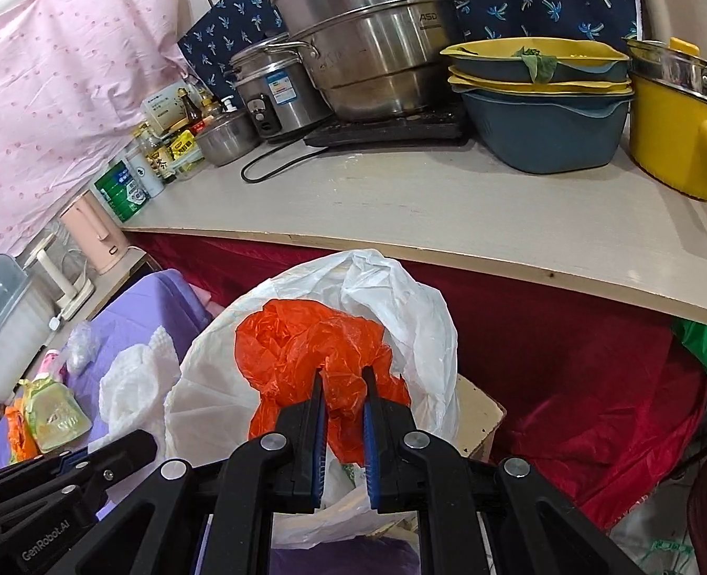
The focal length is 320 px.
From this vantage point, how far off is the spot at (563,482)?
I'd say 461mm.
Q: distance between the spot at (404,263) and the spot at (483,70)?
~215mm
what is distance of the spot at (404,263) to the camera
302mm, roughly.
